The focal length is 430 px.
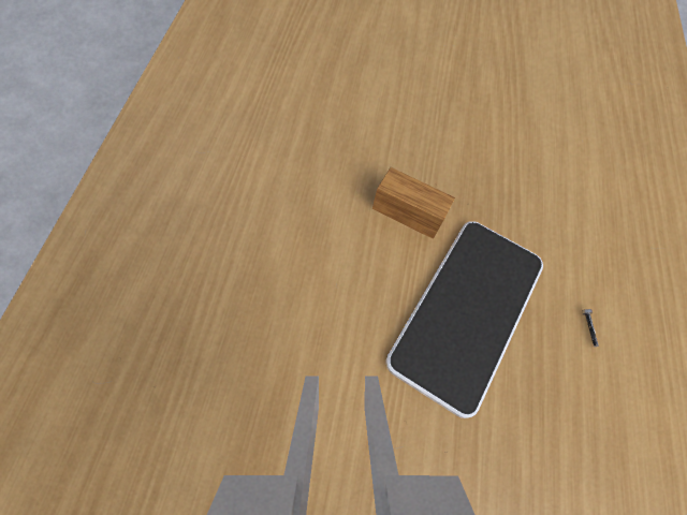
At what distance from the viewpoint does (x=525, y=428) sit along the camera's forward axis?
1.021 ft

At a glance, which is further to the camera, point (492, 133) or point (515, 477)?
point (492, 133)

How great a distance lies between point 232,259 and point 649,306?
351 mm

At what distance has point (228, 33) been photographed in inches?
18.27

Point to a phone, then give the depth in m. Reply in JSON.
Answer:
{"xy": [466, 320], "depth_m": 0.335}

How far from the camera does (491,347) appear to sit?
0.33 metres

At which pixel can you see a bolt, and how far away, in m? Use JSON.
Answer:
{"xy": [590, 325], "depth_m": 0.344}

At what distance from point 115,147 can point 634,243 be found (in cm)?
47.7

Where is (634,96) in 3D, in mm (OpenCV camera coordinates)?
(318, -176, 470)

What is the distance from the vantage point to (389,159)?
0.41 metres

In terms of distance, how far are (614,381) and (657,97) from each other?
0.33 meters

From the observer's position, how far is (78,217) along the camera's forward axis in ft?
1.17

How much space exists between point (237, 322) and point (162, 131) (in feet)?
0.67

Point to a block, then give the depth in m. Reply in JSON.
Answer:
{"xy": [412, 202], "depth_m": 0.349}

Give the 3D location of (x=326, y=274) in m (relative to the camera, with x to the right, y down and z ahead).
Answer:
(-0.014, 0.014, 0.352)

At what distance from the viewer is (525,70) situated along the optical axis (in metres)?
0.47

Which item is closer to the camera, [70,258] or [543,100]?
[70,258]

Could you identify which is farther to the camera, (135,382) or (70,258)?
(70,258)

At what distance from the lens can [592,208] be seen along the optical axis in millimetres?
400

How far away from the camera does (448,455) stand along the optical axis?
0.30 meters
